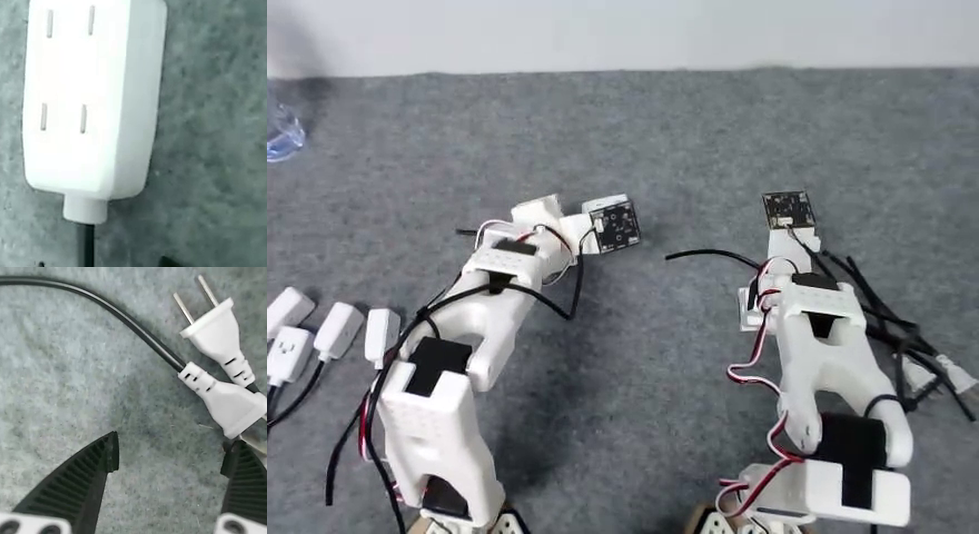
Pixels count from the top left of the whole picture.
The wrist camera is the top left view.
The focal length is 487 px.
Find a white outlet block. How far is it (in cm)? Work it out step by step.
Location: (93, 89)
Edge pixels: (23, 94), (158, 104)
Apparent span = sqrt((158 - 23)^2 + (104 - 94)^2) = 135 px
Actual span ≈ 3.5 cm
Distance from the camera = focal length * actual span / apparent span = 487 * 3.5 / 135 = 12.6 cm
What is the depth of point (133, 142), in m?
0.122
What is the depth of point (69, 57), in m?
0.122
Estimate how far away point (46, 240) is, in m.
0.162
